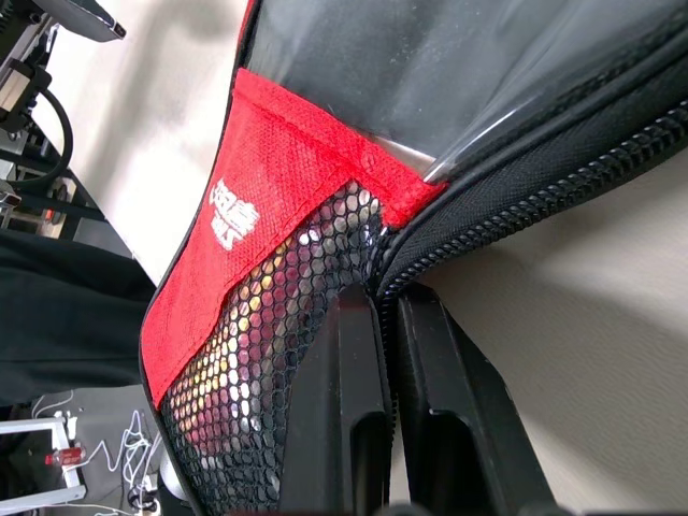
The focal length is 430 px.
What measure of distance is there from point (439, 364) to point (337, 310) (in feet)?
0.074

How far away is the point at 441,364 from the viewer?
0.217ft

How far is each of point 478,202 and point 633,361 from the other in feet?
0.164

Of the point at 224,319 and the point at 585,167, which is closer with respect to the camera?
the point at 585,167

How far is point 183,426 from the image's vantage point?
0.130m

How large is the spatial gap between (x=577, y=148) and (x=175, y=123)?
0.239 m

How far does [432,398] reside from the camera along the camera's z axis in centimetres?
6.2

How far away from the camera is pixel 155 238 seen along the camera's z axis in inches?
9.62

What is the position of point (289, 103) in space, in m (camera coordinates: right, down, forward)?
(-0.013, -0.040, 0.110)

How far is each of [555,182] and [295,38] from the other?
0.094 metres

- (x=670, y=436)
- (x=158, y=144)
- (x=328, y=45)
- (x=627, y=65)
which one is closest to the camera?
(x=627, y=65)

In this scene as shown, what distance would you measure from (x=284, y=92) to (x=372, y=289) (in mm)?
60

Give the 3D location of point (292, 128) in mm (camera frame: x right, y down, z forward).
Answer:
(-12, -33, 109)

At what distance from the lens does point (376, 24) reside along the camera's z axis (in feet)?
0.345

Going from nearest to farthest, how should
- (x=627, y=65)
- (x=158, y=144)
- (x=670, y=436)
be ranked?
(x=627, y=65) < (x=670, y=436) < (x=158, y=144)

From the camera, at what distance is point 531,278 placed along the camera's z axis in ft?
0.317

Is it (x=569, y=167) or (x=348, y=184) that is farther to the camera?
(x=348, y=184)

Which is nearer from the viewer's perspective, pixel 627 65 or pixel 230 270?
pixel 627 65

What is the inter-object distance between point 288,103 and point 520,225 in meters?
0.069

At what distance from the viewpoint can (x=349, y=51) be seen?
11.1 cm

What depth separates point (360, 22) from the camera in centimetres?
10.9

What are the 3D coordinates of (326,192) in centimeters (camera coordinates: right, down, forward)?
(-0.3, -1.5, 9.8)

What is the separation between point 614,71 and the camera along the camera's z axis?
0.060 m
